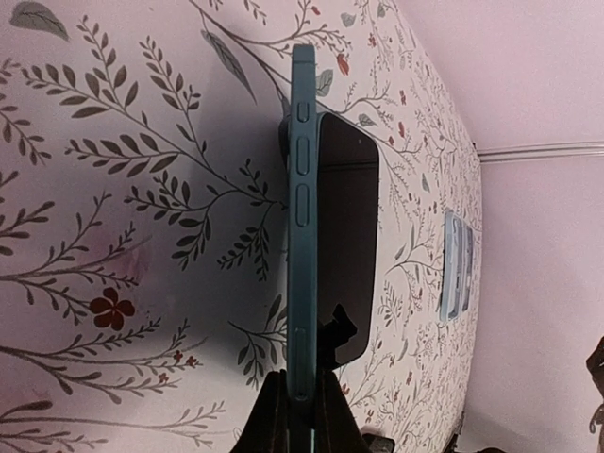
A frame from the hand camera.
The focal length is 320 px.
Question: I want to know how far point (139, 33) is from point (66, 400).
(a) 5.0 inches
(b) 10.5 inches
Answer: a

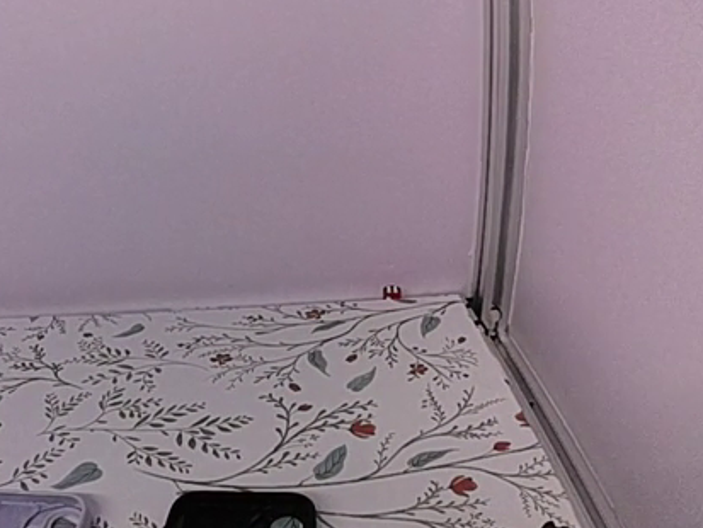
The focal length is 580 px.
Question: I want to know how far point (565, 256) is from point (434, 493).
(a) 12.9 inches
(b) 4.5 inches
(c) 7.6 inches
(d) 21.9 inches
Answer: c

